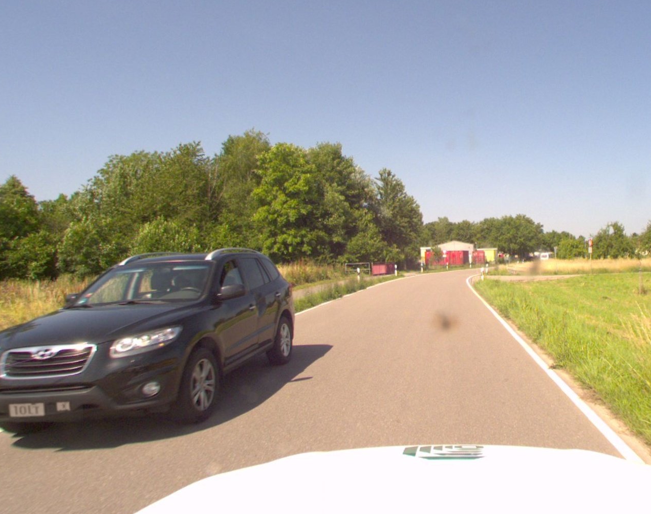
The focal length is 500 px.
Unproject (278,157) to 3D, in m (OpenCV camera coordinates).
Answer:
(-3.91, -9.14, 48.30)

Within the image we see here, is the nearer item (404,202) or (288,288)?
(288,288)

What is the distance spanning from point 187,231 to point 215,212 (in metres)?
8.29

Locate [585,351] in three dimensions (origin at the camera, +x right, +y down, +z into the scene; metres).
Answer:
(3.66, 1.32, 6.39)

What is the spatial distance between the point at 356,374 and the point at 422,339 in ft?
9.59

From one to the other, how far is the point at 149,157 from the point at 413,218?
30.8 meters

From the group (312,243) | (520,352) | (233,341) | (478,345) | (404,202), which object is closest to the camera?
(233,341)

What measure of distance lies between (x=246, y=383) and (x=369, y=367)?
1.67 meters

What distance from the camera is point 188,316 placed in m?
5.80

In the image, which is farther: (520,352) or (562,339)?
(520,352)

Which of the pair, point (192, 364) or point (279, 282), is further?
point (279, 282)

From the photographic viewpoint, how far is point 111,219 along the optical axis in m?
46.1

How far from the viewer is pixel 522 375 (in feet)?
19.8

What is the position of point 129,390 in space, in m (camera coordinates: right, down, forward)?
(-2.11, 1.49, 6.23)

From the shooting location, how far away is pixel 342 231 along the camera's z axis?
4833cm

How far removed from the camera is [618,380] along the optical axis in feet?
15.4

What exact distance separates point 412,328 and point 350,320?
8.07 feet

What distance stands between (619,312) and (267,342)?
48.7 feet

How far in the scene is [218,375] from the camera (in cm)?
591

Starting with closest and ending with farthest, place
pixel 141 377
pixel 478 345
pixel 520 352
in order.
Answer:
pixel 141 377 → pixel 520 352 → pixel 478 345

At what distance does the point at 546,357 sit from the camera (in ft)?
23.1

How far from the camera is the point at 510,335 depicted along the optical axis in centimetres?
920

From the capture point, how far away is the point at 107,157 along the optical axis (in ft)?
198
